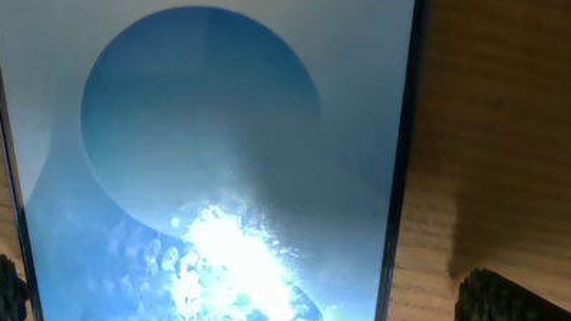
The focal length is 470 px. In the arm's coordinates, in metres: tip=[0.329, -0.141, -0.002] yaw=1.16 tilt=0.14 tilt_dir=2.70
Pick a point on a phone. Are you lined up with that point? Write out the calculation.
Phone: at (201, 2)
Where the gripper would land: (233, 296)
Error right in the image ~ -0.006 m
Error up in the image ~ 0.059 m
Image right, in the arm's axes = (cos(yaw), sin(yaw)) = (cos(1.16), sin(1.16)) = (0.399, 0.917)
Image up, in the arm's axes = (-sin(yaw), cos(yaw)) = (-0.917, 0.399)
Move = error right * image right + error up * image up = -0.006 * (0.399, 0.917) + 0.059 * (-0.917, 0.399) = (-0.056, 0.018) m
New position = tip + move = (0.329, -0.141) + (-0.056, 0.018) = (0.273, -0.123) m
Distance to move = sqrt((-0.056)**2 + 0.018**2) = 0.059 m
Lined up (within 0.02 m)? 0.059 >= 0.02, so no
